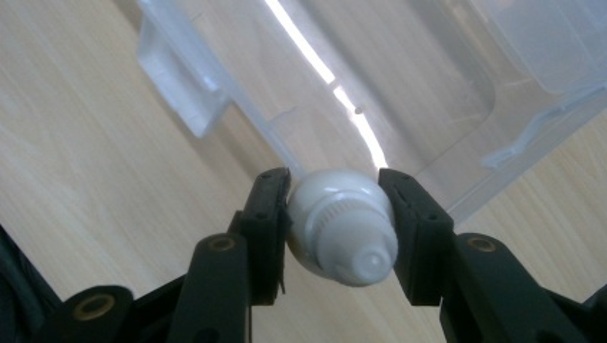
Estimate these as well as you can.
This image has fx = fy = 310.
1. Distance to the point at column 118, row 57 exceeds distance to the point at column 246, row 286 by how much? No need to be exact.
~19 centimeters
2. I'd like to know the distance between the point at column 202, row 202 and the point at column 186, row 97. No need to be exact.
~9 centimeters
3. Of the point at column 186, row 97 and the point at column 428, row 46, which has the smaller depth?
the point at column 186, row 97
